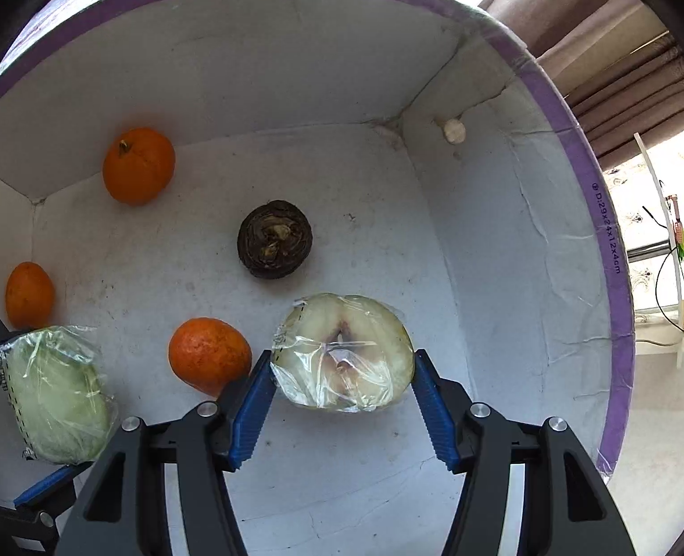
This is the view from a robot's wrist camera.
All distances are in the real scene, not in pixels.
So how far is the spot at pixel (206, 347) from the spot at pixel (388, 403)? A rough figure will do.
About 7 cm apart.
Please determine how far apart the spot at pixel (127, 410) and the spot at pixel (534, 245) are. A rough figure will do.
Just about 23 cm.
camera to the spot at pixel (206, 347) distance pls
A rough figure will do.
I'd say 10 cm.
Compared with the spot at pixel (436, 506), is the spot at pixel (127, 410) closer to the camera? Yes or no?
yes
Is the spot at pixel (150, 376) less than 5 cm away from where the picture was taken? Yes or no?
no
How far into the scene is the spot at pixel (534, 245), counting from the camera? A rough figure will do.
11 cm or so.
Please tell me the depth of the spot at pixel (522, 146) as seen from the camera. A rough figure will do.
The depth is 10 cm.
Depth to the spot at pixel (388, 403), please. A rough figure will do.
About 10 cm.
